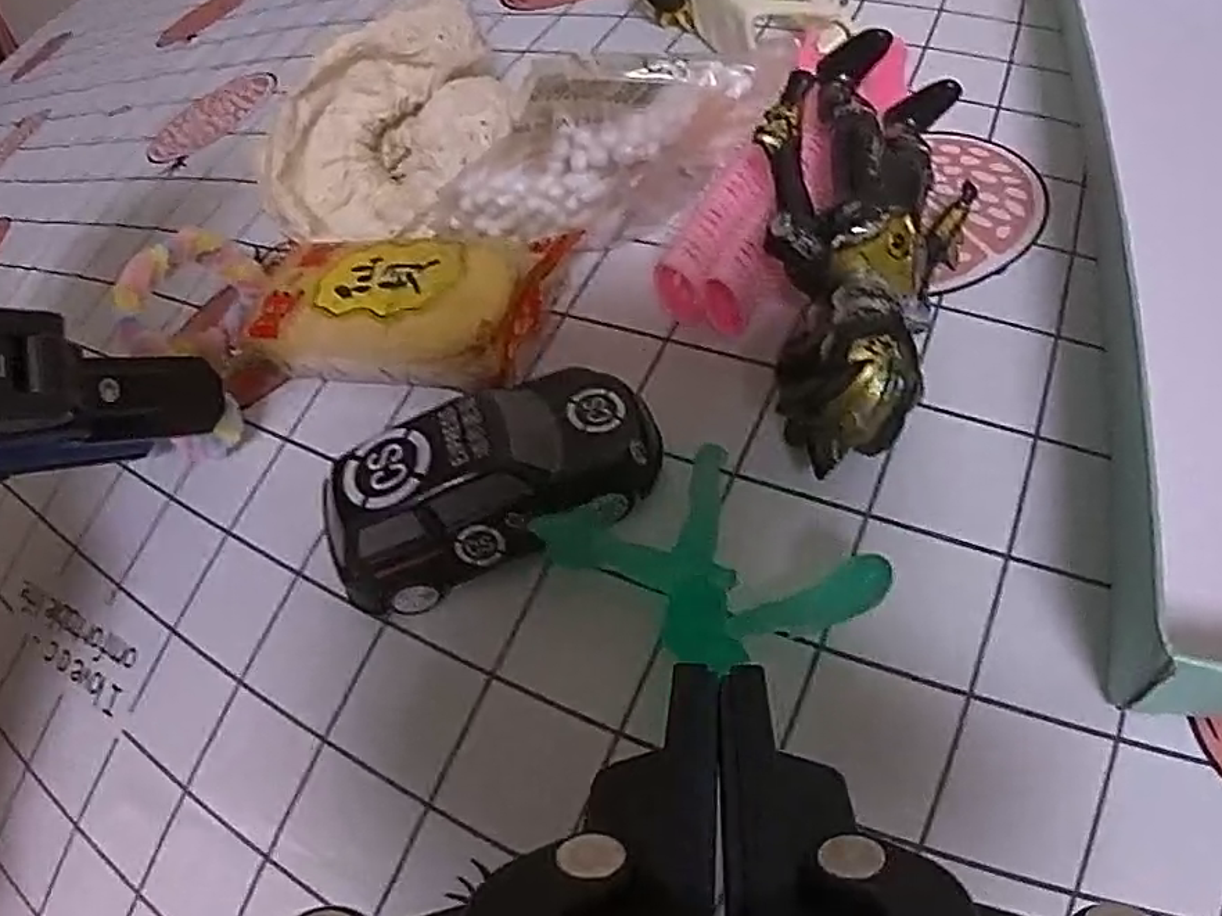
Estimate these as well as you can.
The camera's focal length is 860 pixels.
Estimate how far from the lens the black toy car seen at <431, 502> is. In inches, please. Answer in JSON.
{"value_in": 6.1}
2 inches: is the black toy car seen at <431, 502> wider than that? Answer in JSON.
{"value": false}
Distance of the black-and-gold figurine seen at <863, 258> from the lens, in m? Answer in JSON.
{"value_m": 0.166}
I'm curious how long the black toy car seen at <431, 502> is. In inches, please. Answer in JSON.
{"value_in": 2.7}
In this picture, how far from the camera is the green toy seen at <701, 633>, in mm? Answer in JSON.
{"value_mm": 157}
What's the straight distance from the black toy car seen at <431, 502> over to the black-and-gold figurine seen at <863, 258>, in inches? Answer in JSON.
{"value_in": 3.8}
